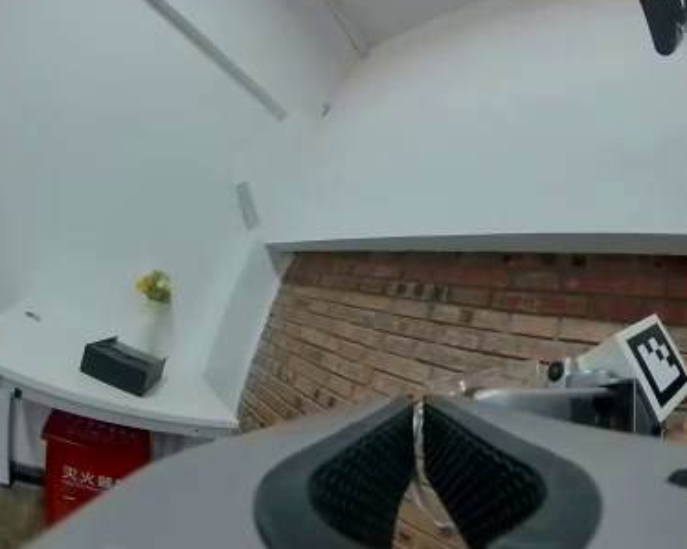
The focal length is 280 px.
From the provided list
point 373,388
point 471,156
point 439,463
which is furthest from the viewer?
point 373,388

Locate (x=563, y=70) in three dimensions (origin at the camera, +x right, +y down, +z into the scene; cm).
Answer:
(65.3, -66.8, 57.5)

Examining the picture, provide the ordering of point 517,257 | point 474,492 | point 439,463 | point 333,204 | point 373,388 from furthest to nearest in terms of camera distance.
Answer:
point 333,204, point 373,388, point 517,257, point 439,463, point 474,492

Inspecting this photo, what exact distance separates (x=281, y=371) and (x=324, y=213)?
645 mm

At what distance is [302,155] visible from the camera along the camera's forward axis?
1.43 m

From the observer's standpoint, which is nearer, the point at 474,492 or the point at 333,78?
the point at 474,492

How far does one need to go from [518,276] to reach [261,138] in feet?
4.65

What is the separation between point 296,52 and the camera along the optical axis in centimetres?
142.4

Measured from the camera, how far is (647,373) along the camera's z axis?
10.4 cm

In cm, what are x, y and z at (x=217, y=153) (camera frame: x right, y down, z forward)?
(-62.9, -57.3, 129.6)

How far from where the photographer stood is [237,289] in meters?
1.27

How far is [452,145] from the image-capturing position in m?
0.76

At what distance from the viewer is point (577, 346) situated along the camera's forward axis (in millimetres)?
443

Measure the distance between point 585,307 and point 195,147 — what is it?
1592 millimetres

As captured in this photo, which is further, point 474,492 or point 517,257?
point 517,257

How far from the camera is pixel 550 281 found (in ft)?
1.76

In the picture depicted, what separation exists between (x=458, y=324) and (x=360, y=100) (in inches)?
51.65

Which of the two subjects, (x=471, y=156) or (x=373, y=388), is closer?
(x=471, y=156)

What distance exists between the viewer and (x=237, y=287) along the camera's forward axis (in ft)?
4.18

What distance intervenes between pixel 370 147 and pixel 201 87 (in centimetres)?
90.9

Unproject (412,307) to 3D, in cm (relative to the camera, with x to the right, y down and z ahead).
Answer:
(19.9, 9.9, 79.6)

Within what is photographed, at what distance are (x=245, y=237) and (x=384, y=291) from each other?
2.743 feet

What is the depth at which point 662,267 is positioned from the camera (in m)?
0.35
